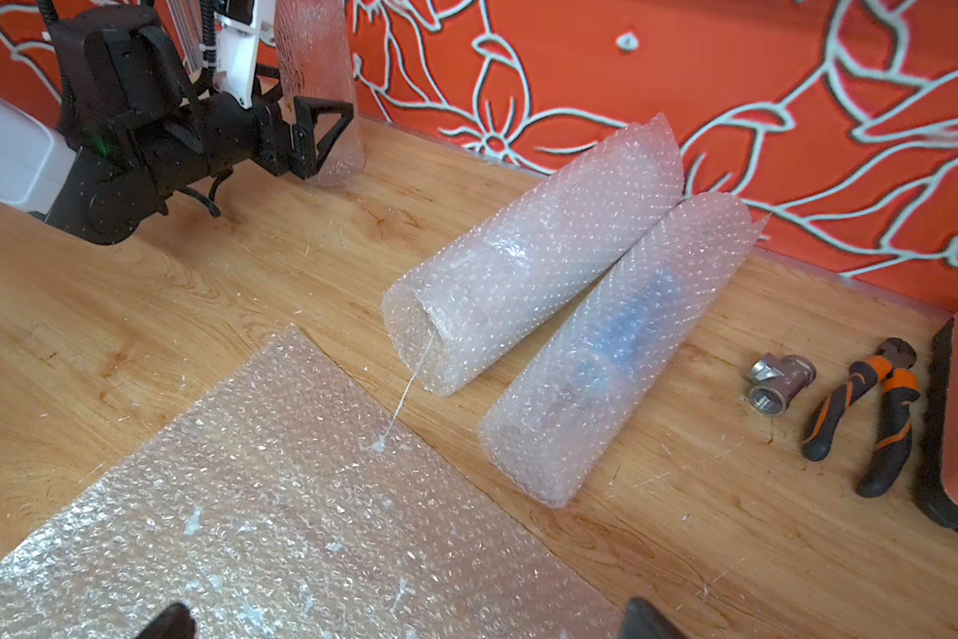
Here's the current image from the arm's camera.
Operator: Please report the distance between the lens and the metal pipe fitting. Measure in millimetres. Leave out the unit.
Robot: 374
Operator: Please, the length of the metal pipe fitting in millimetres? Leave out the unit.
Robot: 52
